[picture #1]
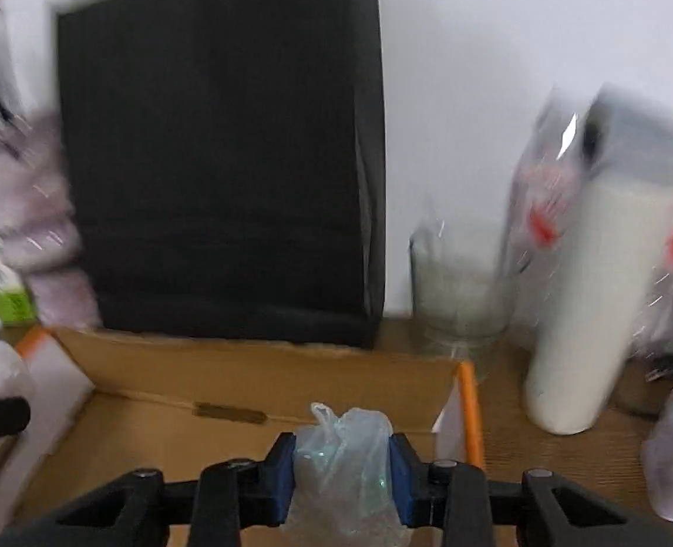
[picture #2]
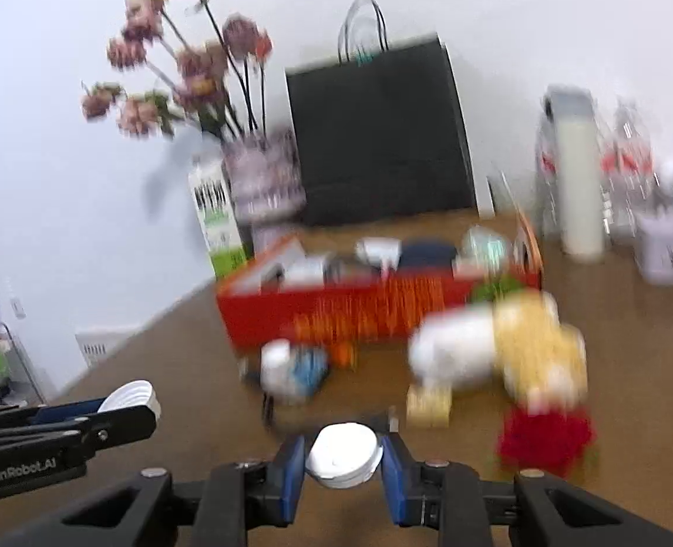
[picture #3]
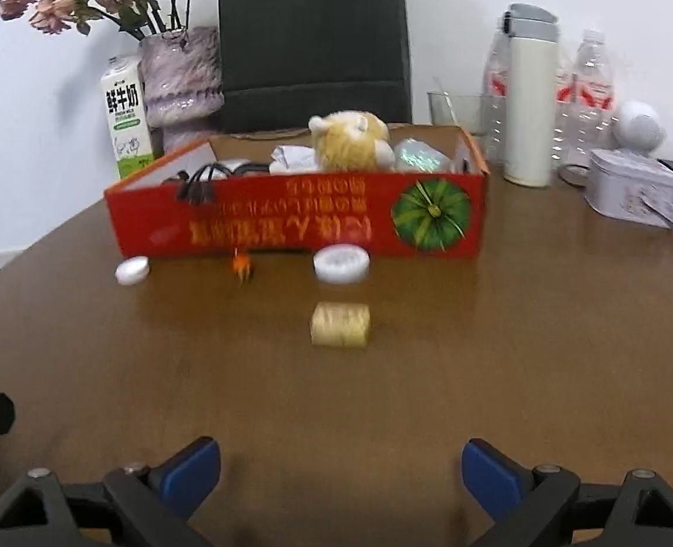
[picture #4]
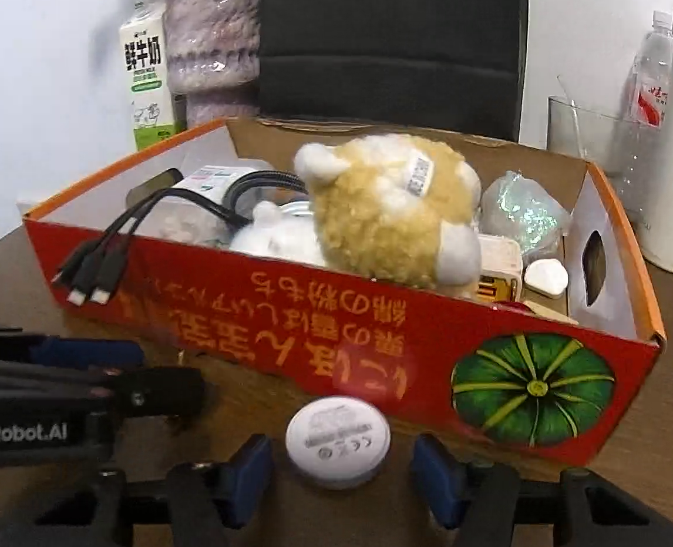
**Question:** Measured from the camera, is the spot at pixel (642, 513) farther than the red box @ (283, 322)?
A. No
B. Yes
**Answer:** A. No

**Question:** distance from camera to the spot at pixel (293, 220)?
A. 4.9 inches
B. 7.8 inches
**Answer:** B. 7.8 inches

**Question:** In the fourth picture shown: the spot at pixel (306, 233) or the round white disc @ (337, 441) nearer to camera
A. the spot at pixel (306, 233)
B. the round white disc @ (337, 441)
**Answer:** B. the round white disc @ (337, 441)

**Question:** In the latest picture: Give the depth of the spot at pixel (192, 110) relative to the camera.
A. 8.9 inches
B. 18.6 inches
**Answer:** B. 18.6 inches

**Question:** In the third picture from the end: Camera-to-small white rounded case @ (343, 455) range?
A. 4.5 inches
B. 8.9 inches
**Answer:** A. 4.5 inches

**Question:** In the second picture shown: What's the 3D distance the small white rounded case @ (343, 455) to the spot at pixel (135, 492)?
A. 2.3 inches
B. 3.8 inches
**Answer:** A. 2.3 inches

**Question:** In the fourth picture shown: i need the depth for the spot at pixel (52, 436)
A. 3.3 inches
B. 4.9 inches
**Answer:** A. 3.3 inches

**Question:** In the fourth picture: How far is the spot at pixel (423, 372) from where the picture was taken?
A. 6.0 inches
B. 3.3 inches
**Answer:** A. 6.0 inches

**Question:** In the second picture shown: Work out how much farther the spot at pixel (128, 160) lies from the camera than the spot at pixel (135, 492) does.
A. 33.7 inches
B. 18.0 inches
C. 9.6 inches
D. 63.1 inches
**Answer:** A. 33.7 inches

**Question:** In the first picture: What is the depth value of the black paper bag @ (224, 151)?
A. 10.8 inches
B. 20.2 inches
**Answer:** A. 10.8 inches

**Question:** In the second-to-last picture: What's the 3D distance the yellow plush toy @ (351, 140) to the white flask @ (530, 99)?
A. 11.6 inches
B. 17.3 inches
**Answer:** A. 11.6 inches

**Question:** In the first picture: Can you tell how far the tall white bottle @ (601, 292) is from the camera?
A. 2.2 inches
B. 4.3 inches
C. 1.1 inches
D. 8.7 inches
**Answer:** D. 8.7 inches

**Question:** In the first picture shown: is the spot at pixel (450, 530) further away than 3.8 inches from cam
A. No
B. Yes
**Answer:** A. No

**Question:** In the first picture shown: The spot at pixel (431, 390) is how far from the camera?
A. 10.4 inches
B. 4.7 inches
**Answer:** A. 10.4 inches

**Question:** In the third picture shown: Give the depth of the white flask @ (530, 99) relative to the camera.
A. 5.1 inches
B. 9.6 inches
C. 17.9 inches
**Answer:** C. 17.9 inches

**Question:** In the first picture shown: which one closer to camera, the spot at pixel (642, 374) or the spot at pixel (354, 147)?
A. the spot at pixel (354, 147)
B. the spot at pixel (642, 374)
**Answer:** A. the spot at pixel (354, 147)

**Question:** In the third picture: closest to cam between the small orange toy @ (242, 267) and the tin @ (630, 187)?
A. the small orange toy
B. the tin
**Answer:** A. the small orange toy

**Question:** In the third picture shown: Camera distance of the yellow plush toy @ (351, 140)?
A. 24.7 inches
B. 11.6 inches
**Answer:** B. 11.6 inches

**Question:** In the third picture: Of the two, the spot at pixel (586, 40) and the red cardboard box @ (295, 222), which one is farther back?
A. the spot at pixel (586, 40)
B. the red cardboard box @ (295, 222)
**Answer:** A. the spot at pixel (586, 40)

